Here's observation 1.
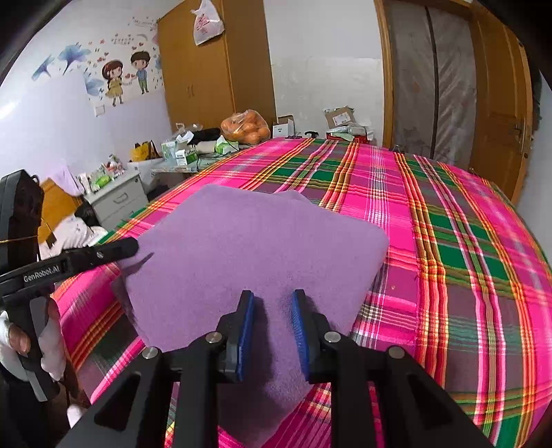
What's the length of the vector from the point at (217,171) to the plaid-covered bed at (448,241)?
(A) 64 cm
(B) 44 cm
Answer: B
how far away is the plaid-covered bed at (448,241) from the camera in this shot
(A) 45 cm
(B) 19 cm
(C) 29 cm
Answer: B
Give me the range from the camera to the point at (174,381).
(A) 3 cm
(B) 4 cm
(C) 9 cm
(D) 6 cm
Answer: D
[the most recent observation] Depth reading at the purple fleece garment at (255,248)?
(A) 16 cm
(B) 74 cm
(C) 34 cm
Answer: A
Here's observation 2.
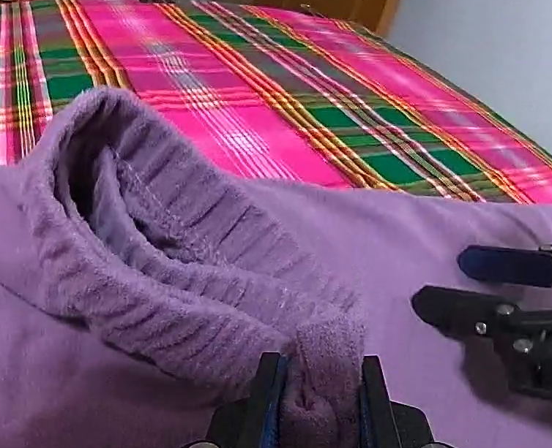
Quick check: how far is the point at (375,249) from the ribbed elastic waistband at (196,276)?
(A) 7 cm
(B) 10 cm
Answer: B
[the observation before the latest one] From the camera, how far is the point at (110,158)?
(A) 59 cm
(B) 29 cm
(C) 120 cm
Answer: C
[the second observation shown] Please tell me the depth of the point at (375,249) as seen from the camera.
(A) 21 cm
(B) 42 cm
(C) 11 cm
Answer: A
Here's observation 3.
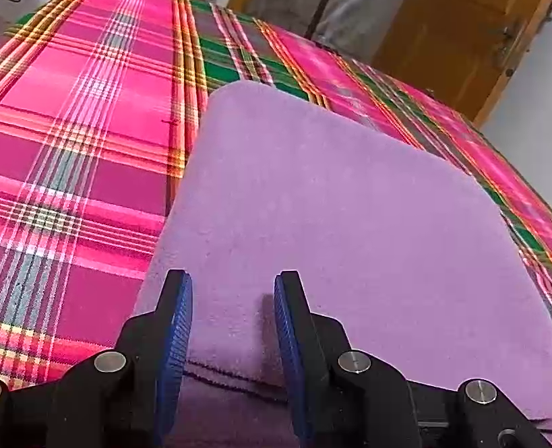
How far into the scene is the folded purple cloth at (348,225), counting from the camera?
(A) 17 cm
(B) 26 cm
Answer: A
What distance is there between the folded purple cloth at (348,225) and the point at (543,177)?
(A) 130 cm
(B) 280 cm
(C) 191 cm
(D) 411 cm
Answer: A
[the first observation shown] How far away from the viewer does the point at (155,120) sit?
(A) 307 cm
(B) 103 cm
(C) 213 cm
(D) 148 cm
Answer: D
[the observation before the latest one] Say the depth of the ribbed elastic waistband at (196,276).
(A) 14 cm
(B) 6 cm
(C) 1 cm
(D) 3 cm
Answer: A
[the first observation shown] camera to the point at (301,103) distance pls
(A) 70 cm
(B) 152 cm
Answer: B
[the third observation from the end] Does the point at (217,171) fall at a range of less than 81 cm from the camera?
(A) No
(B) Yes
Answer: B
